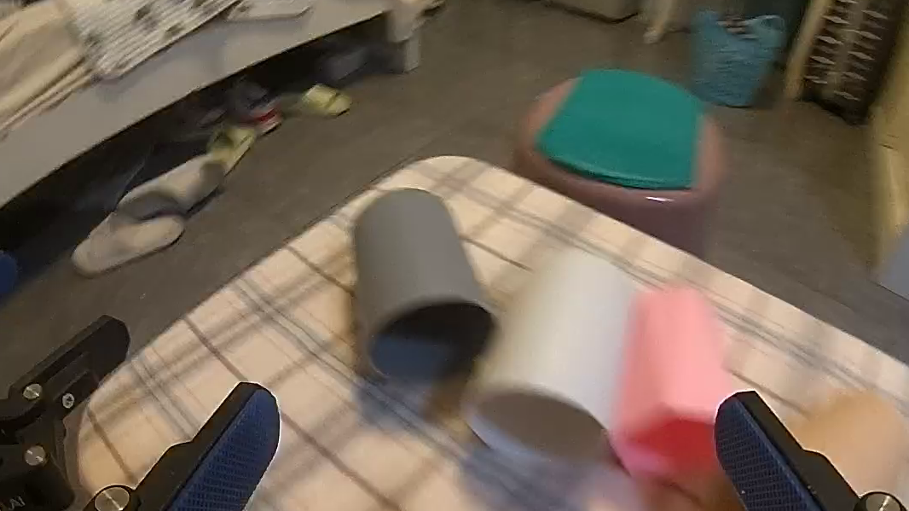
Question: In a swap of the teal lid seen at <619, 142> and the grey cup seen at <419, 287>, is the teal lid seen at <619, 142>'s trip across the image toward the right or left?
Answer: left

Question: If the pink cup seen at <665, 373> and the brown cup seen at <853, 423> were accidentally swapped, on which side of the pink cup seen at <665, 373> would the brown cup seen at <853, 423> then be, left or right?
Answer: left

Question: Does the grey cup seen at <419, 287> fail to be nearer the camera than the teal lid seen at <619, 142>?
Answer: no

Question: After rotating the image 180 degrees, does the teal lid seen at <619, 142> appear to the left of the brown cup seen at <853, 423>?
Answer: no

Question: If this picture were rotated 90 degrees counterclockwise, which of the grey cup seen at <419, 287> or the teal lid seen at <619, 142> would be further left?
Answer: the teal lid

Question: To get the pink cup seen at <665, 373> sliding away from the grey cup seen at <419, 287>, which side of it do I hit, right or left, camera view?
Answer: left

